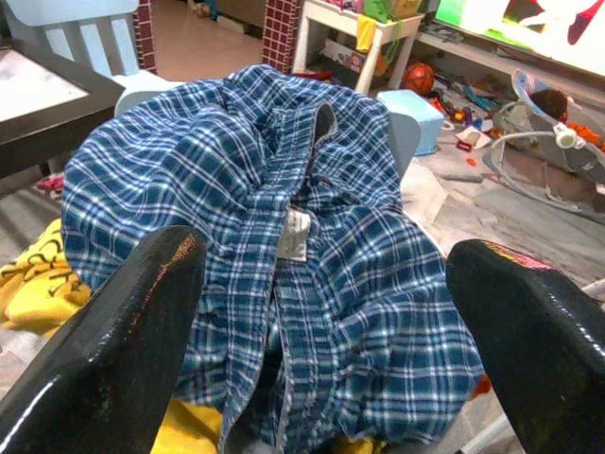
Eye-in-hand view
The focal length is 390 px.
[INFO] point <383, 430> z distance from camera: 225 mm
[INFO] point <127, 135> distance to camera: 306 mm
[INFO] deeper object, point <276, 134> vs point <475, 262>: point <276, 134>
